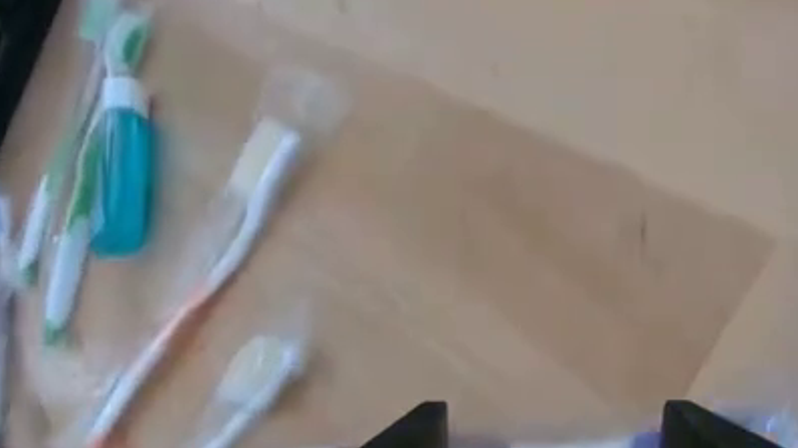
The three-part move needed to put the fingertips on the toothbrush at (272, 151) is 4 inches left, 1 inch up and 6 inches forward.
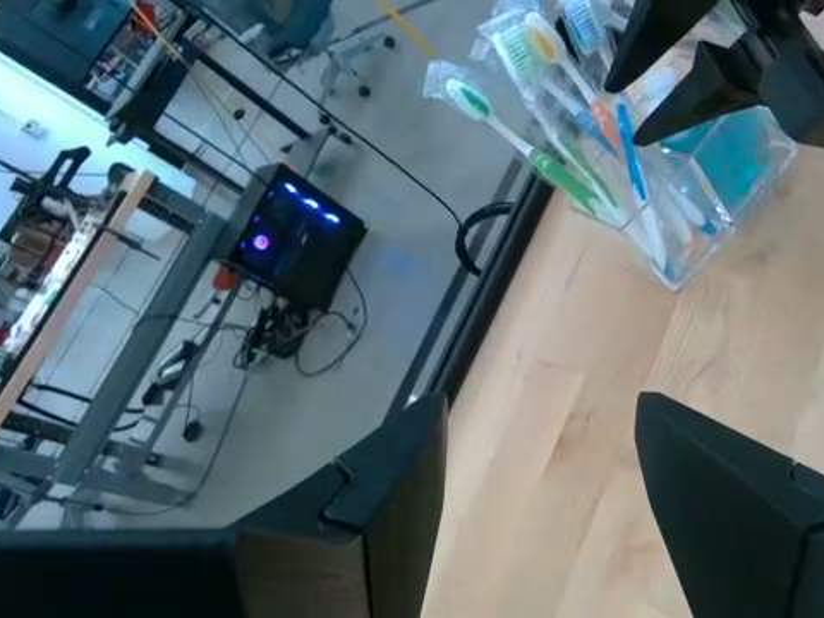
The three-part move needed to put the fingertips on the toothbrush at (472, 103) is 1 inch left, 2 inches up and 10 inches forward.
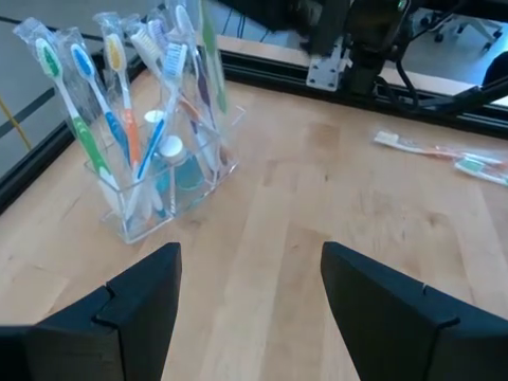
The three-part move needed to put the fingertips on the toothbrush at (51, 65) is 6 inches left, 2 inches up and 8 inches forward.
